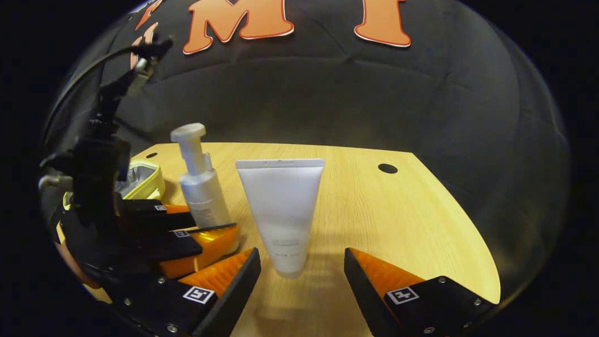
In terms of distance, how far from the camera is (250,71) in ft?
1.401

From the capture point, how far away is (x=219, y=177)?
15.91 inches

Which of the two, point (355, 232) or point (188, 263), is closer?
point (188, 263)

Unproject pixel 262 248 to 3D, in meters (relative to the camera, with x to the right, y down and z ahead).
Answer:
(-0.053, 0.128, 0.227)

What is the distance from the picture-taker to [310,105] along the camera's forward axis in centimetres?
48.9

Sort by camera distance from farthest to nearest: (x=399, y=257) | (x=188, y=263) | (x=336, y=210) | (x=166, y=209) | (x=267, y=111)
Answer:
(x=267, y=111), (x=336, y=210), (x=399, y=257), (x=166, y=209), (x=188, y=263)

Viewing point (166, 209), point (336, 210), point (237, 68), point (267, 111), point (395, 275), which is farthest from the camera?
point (267, 111)

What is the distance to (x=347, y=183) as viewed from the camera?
0.381 m

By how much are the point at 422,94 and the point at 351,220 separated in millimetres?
456

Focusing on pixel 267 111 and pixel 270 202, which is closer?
pixel 270 202

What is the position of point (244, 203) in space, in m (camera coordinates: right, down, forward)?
(-0.103, 0.074, 0.319)

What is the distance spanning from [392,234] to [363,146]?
38.1 centimetres

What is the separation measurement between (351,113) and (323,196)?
0.302 meters

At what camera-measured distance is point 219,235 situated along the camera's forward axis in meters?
0.167

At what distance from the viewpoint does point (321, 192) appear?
35.5 centimetres

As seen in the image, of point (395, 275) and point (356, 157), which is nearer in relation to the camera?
point (395, 275)

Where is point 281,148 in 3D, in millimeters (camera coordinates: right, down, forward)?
(-55, -70, 558)

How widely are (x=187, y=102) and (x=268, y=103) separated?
307mm

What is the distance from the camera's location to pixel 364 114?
48.1 cm

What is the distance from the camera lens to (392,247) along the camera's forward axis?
0.720ft

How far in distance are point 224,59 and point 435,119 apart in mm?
673

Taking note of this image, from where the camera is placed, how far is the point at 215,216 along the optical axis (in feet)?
0.580

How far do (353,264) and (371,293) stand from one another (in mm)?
44
